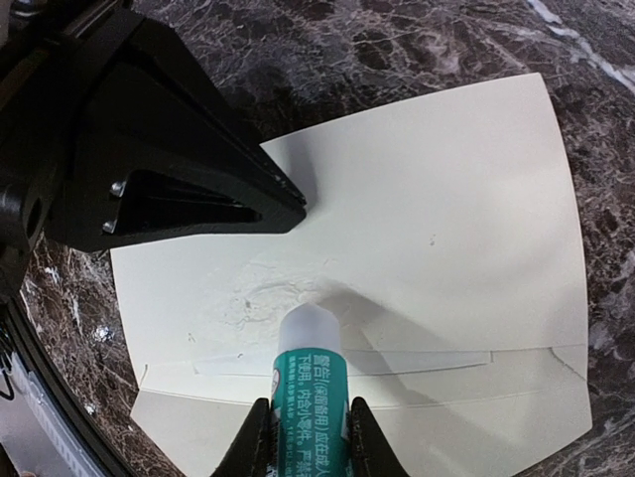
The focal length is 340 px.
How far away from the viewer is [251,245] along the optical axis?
13.6 cm

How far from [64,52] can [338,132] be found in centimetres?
9.3

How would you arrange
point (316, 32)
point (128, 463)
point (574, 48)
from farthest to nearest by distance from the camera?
1. point (128, 463)
2. point (316, 32)
3. point (574, 48)

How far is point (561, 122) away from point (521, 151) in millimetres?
19

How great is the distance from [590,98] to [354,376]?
0.439 ft

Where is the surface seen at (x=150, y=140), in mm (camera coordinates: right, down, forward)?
(-35, -22, 67)

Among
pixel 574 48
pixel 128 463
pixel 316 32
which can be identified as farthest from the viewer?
pixel 128 463

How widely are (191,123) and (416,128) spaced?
0.07 metres

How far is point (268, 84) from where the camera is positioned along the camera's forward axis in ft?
0.43

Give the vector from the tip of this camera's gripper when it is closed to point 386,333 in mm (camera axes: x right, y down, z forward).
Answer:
(27, -19, 21)

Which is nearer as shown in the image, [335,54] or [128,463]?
[335,54]

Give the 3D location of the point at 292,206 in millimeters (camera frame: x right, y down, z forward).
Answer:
(-5, -11, 110)

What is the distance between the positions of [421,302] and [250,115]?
0.10 meters

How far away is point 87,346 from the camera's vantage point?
19.6 cm

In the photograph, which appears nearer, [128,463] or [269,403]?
[269,403]

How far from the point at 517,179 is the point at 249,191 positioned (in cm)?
8.6

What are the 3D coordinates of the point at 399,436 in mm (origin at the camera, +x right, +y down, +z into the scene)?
(35, 76, 113)

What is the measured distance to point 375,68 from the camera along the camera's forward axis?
114 mm

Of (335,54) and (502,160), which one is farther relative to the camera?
(335,54)

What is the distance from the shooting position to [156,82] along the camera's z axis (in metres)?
0.07

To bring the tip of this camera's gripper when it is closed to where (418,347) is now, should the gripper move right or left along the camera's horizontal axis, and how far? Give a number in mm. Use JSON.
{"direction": "right", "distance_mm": 38}

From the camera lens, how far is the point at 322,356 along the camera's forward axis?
92 millimetres

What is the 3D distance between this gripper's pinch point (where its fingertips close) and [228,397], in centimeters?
6.7

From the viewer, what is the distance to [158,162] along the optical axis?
0.07m

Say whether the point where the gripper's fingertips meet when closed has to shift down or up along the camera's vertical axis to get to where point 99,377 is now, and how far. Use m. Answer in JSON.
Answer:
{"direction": "down", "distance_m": 0.044}

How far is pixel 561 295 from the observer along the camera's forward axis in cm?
9.0

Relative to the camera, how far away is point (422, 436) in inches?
4.32
